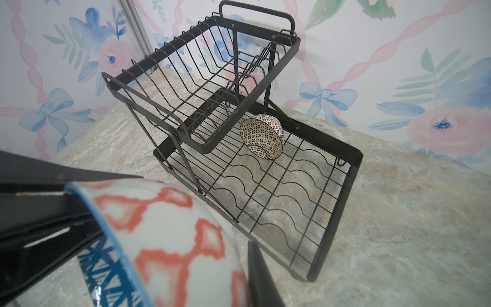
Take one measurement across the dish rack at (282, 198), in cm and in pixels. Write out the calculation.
True size ≈ 46.4 cm
Edges: (187, 30), (324, 259)
Size in the image = √((324 - 187)² + (259 - 30)²) = 267 px
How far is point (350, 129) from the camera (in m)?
0.505
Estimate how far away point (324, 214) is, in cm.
37.1
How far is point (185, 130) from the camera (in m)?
0.205
